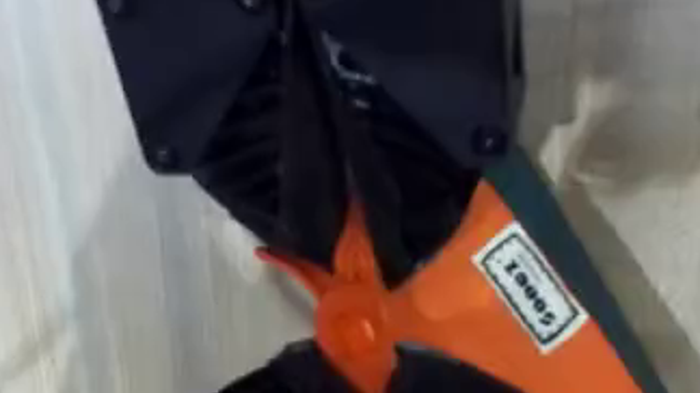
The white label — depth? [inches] 9.2 in
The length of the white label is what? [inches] 1.5 in
